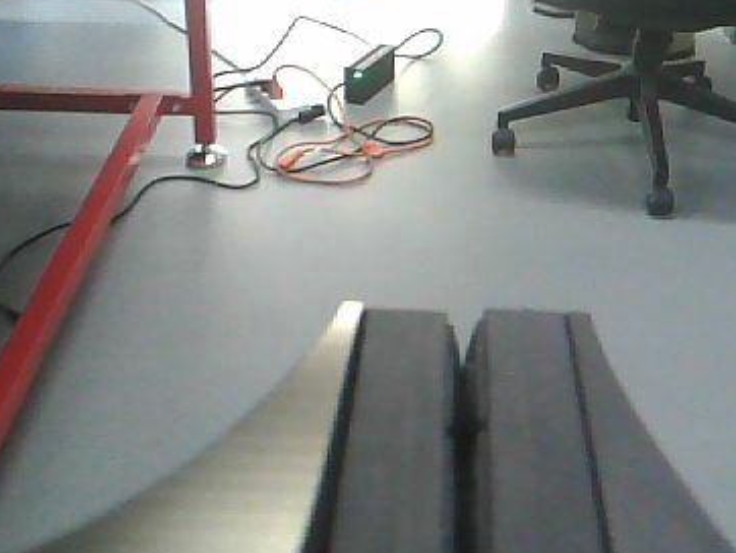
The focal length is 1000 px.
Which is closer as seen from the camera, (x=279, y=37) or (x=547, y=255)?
(x=547, y=255)

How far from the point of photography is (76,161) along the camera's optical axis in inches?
76.70

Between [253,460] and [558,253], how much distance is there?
1.677 meters

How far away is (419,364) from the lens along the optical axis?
0.109 meters

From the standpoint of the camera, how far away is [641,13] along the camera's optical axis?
5.660ft

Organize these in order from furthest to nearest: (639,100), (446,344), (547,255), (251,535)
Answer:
(639,100), (547,255), (446,344), (251,535)

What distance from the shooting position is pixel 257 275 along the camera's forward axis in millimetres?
1665

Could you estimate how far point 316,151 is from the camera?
79.56 inches

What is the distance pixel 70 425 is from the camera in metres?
1.378

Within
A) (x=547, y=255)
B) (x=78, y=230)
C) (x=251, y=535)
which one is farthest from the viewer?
(x=547, y=255)

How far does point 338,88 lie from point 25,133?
2.168ft

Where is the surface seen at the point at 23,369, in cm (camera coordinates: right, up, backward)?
(-40.3, -10.5, -124.9)

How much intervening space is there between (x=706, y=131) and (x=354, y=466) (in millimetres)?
2222

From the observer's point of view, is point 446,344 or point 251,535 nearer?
point 251,535

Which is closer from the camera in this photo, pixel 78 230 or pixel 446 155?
pixel 78 230

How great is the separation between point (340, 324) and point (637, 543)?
0.045m

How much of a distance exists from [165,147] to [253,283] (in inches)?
20.43

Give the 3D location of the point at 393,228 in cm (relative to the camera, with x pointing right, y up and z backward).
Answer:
(4.5, 8.4, -178.9)

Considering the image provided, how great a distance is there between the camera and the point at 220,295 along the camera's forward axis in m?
1.614

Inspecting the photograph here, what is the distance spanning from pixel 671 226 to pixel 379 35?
3.489 feet

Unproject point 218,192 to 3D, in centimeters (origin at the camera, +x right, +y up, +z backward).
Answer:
(-27.6, 15.7, -188.9)

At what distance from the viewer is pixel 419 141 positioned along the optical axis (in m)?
2.073

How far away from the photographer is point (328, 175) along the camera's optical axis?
1.942 meters
